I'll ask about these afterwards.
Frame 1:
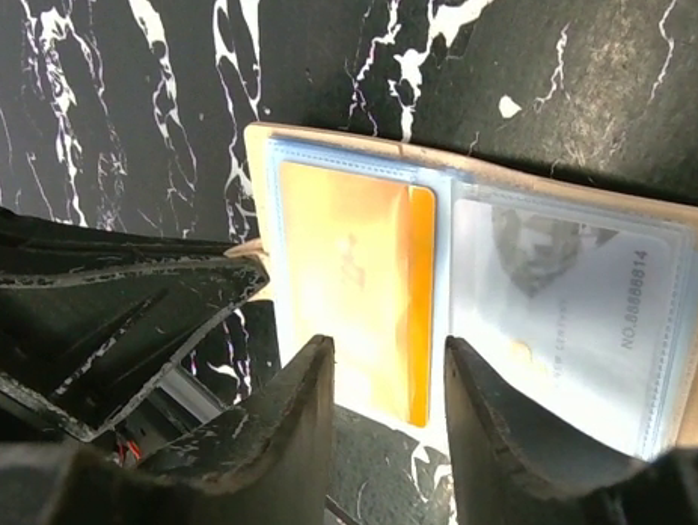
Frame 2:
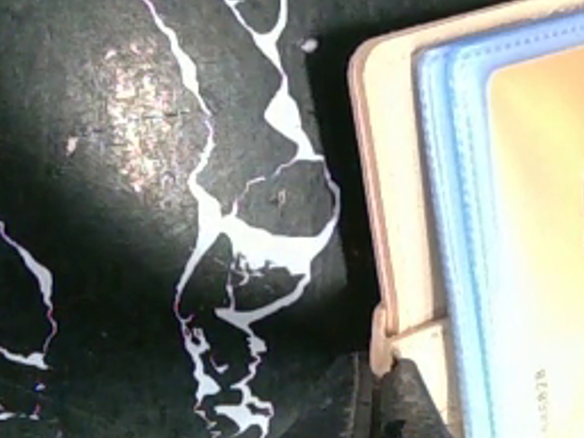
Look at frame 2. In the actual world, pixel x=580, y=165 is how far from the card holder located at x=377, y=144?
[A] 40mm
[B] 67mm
[A] 40mm
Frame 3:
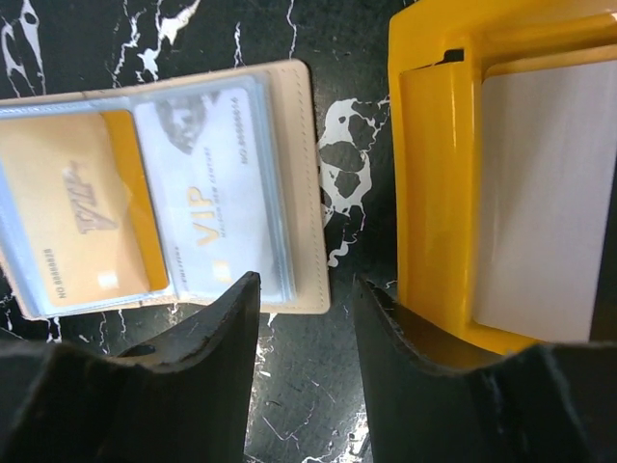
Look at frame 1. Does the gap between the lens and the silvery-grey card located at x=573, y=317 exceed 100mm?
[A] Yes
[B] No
[A] Yes
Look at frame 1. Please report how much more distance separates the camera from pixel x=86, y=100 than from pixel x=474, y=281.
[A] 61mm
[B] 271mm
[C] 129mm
[C] 129mm
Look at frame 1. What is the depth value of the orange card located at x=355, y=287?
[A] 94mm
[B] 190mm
[B] 190mm
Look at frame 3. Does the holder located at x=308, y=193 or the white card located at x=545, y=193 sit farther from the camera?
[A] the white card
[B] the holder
[B] the holder
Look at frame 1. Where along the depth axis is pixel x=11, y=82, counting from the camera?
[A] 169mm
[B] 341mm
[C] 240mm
[B] 341mm
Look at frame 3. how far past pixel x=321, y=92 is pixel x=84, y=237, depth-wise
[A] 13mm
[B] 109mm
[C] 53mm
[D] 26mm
[D] 26mm
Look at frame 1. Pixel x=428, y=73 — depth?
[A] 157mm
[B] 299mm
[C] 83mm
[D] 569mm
[A] 157mm
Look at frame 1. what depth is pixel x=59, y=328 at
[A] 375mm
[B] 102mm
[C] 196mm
[C] 196mm
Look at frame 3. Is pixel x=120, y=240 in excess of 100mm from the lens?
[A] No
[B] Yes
[B] Yes
